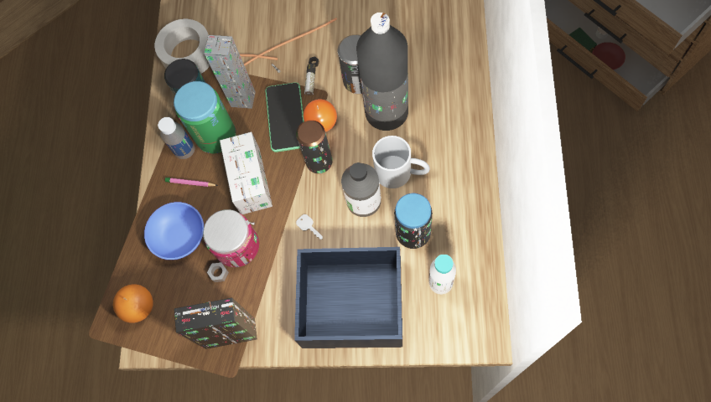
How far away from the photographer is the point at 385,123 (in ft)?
4.505

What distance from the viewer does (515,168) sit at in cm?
113.6

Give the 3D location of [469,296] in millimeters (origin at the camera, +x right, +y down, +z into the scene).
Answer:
(207, 174, 1273)

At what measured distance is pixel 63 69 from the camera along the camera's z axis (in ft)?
8.314

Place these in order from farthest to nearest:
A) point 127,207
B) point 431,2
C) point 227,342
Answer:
point 127,207 > point 431,2 > point 227,342

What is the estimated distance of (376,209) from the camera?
133.8cm

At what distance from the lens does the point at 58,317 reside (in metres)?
2.208

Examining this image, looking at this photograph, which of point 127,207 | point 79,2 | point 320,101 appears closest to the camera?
point 320,101

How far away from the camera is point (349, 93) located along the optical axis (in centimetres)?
143.9

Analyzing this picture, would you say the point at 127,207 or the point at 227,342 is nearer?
the point at 227,342

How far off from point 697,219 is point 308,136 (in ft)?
4.796

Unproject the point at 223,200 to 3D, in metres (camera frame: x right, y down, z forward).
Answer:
(-0.259, -0.001, 1.376)

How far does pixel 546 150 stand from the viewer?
890 mm

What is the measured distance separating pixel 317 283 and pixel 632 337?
3.891 ft

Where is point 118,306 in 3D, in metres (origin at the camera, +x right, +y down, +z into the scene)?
(-0.422, 0.189, 1.254)

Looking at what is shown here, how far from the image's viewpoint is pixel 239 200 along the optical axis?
51.06 inches

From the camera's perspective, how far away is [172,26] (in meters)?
1.471

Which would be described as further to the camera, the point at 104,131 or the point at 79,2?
the point at 79,2

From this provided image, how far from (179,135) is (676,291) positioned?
154.4 cm

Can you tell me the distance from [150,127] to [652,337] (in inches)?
60.08

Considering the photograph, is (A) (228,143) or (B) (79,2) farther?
(B) (79,2)

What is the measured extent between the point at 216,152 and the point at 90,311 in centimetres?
107.6

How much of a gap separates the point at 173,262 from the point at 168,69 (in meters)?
0.369
